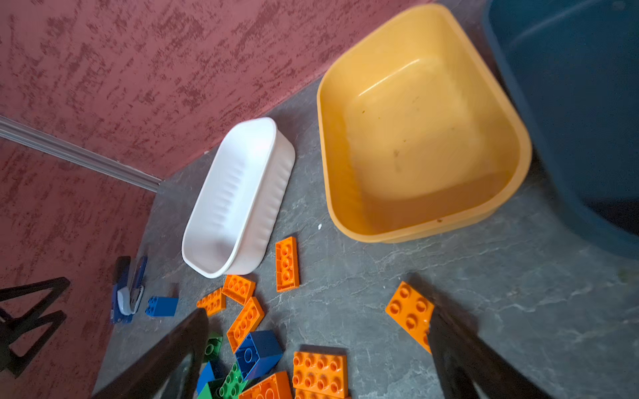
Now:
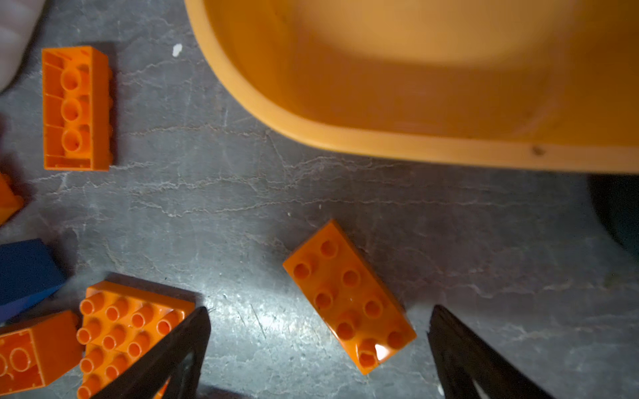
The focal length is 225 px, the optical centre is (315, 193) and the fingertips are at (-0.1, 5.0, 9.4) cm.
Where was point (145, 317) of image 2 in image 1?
[323, 362]
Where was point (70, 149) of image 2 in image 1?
[285, 280]
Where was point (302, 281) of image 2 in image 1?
[395, 315]
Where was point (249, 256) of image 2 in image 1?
[369, 318]
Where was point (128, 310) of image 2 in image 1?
[314, 361]
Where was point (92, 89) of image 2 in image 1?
[292, 252]
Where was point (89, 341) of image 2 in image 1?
[298, 384]
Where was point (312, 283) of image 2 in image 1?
[401, 316]
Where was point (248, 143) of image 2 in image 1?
[356, 256]
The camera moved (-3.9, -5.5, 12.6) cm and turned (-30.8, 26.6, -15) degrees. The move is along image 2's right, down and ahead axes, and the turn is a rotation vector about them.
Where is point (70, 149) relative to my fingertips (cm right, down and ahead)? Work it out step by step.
Match in image 1: (285, 280)
Lens distortion: small
With the camera's turn undone = (285, 280) rotated by (30.8, -26.6, 15) degrees = (156, 130)
Shift in x = 156 - 70 = 86 px
Pixels from centre = 156 - 315 = -159 px
Depth = (focal length * move right - pixels from centre * move ahead) / shift = (225 * (-3.9) - (-159) * 12.6) / 86 = (-877.5 - (-2003.4)) / 86 = 1125.9 / 86 = 13.1 cm
Right of the camera ~ -14.4 cm
Down from the camera ~ -2.4 cm
Offset = (right, down, depth) - fingertips = (-14.4, -2.4, 13.1) - (-0.1, 5.0, 9.4) = (-14.3, -7.4, 3.7) cm
Between the fingers? no
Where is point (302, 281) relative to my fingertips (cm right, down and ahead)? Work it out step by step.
Match in image 1: (395, 315)
Lens distortion: small, but non-square pixels can throw off triangulation
Estimated depth ~ 10.7 cm
Right of the camera ~ -0.6 cm
Down from the camera ~ 3.9 cm
Offset = (right, down, depth) - fingertips = (-0.6, 3.9, 10.7) - (-0.1, 5.0, 9.4) = (-0.5, -1.1, 1.3) cm
Between the fingers? no
